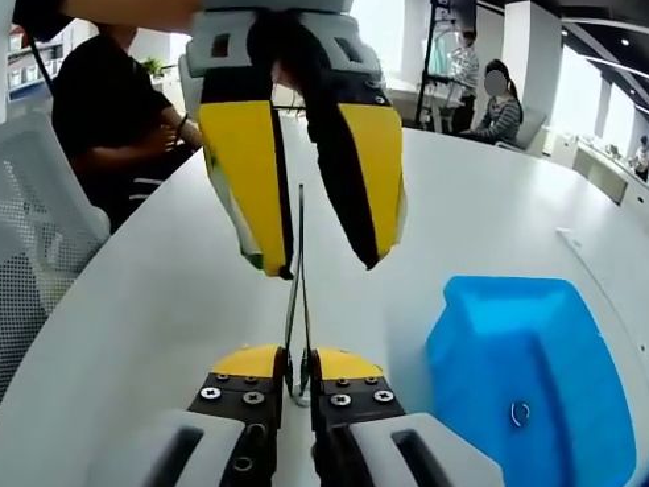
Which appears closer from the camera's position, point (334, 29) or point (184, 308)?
point (334, 29)

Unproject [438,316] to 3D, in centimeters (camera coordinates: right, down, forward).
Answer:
(8.5, 5.4, 19.0)

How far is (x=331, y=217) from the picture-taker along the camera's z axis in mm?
283

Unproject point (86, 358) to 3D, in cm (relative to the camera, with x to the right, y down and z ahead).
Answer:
(-15.1, 8.0, 12.0)

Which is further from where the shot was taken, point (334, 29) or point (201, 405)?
point (334, 29)

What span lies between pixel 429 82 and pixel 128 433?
2.216 m

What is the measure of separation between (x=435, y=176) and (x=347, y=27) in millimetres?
343

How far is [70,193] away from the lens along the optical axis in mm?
178

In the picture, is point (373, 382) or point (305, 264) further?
point (305, 264)

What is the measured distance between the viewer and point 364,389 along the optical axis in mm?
82

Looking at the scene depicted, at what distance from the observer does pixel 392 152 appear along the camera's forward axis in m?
0.084

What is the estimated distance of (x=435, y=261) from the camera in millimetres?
240

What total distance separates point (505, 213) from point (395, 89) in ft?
6.431

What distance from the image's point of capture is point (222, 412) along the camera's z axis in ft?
0.208

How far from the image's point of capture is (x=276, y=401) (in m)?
0.074

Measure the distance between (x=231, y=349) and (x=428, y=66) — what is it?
1917 mm

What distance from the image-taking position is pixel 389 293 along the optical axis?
0.206m
